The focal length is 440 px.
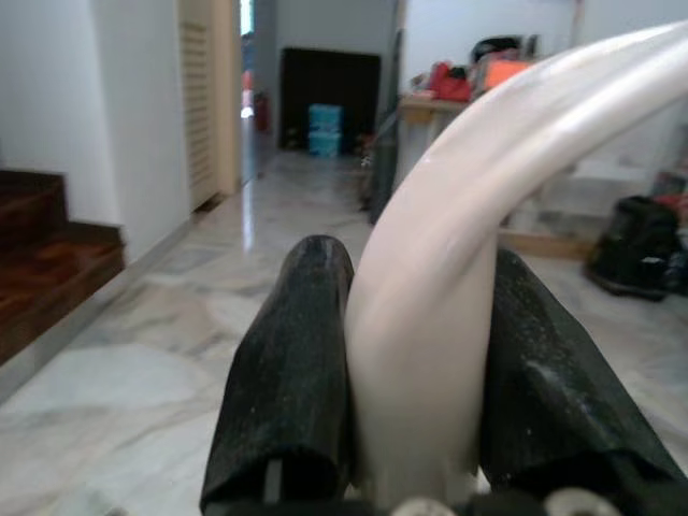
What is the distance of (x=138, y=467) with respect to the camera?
87.8 cm

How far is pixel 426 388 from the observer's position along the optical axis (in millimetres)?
60

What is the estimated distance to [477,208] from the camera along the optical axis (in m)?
0.071

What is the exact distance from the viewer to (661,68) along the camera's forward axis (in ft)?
0.235

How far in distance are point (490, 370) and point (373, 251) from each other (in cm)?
2.4

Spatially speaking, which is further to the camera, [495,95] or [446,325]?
[495,95]

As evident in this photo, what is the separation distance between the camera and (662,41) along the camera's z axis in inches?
2.84

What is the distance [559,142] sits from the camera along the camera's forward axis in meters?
0.076

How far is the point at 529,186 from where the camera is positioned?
76mm

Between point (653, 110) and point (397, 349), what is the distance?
0.202 feet

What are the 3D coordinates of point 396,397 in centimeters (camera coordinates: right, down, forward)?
(0.7, 2.0, 6.0)

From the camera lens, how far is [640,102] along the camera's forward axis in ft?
0.239

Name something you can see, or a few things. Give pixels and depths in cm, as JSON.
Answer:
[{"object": "handle", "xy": [452, 291], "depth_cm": 5.9}]

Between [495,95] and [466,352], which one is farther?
[495,95]

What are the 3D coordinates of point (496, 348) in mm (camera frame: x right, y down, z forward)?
(22, 14, 62)

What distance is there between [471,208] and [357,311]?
0.083 feet
